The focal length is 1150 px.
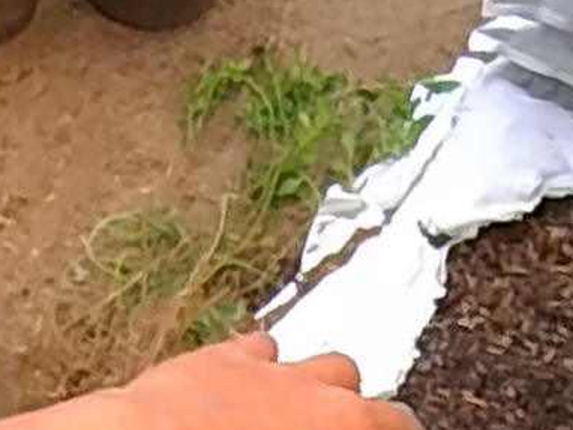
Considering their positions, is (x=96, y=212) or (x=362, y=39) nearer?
(x=96, y=212)

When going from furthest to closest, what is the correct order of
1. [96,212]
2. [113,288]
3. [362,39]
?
1. [362,39]
2. [96,212]
3. [113,288]

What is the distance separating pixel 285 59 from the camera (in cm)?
82.4

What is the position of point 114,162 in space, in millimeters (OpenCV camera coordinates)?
(-119, -36, 791)

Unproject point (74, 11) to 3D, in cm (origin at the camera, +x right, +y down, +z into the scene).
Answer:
(-15.8, -15.2, 84.8)

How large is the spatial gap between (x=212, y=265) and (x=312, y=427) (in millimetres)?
343

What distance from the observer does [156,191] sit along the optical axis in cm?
78.2

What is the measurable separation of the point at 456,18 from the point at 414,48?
4.2 centimetres

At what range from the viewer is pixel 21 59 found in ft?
2.694

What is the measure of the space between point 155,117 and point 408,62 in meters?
0.191

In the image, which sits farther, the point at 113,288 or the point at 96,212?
the point at 96,212

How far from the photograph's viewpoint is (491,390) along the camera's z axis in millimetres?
642

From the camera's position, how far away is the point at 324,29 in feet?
2.812

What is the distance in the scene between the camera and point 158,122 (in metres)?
0.809

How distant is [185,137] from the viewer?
2.626ft

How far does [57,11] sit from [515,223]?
1.215 ft

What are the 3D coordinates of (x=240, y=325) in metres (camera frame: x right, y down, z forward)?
(-0.029, 0.069, 0.716)

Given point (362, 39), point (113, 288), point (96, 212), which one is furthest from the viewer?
point (362, 39)

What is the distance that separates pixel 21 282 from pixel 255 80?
213 millimetres

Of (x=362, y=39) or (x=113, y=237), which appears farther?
(x=362, y=39)

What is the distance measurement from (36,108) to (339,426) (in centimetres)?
49.2

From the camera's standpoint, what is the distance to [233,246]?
725 millimetres

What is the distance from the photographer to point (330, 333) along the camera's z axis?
26.41 inches
